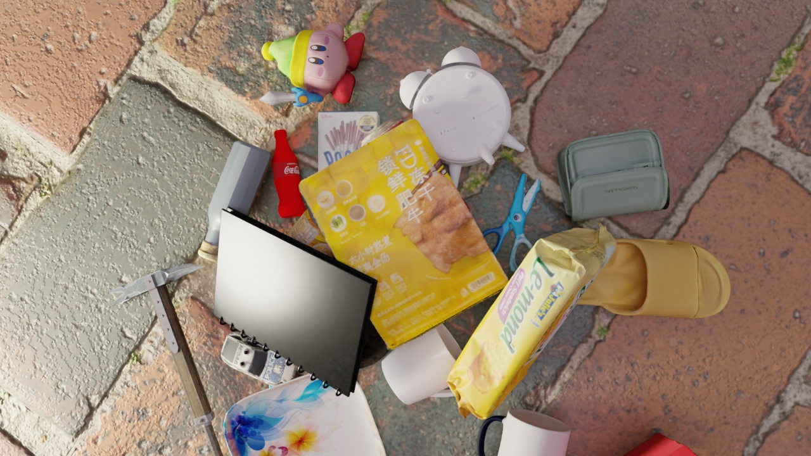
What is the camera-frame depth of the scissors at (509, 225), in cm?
77.4
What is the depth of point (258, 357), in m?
0.755
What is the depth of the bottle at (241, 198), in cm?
77.8
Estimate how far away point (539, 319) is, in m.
0.630
